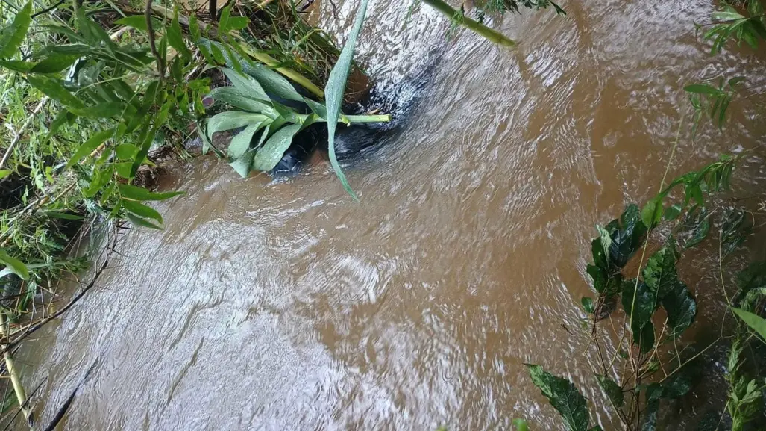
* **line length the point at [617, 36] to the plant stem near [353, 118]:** 0.7 m.
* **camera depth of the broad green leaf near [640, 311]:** 1.0 m.
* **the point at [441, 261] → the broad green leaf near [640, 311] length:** 0.5 m.
